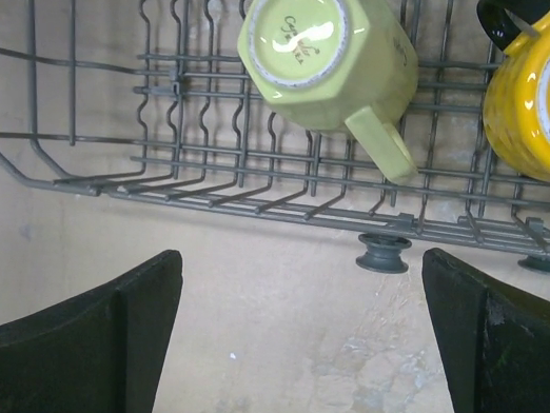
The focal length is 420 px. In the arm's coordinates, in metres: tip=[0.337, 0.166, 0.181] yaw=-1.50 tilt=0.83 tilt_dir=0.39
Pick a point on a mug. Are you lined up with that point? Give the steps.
Mug: pixel (326, 53)
Where the gripper would land if it went straight down: (347, 228)
Offset right in the picture ≈ -0.001 m
Offset up in the picture ≈ 0.080 m
Picture right, in the arm's axes = (cos(yaw), sin(yaw)) = (cos(-1.50), sin(-1.50)) = (0.071, -0.997)
Picture up, in the arm's axes = (-sin(yaw), cos(yaw)) = (0.997, 0.071)
Move = offset right × picture right + offset up × picture up = -0.001 × (0.071, -0.997) + 0.080 × (0.997, 0.071) = (0.080, 0.007) m
Goal = tip + move = (0.337, 0.166) + (0.080, 0.007) = (0.417, 0.173) m
Length of the move = √(0.080² + 0.007²) = 0.080 m
Lined up (within 0.02 m)? 0.080 ≥ 0.02, so no
